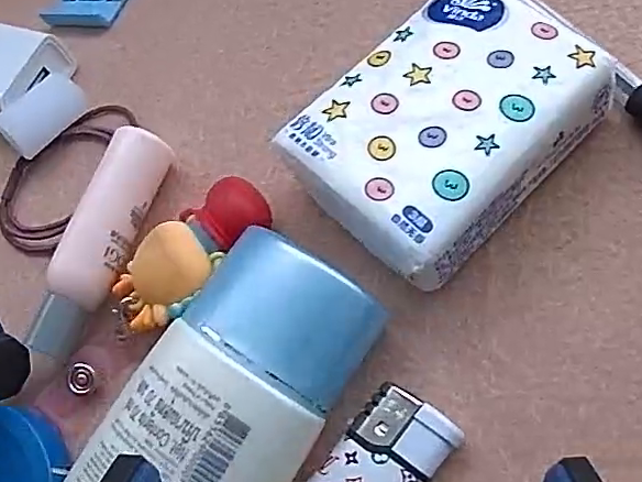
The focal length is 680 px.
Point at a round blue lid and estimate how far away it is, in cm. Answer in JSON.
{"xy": [299, 322], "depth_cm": 14.8}
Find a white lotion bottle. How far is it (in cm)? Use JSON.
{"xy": [232, 397], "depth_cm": 14.4}
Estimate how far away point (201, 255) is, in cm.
17.4
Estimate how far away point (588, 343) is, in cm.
15.7
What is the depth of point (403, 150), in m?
0.155
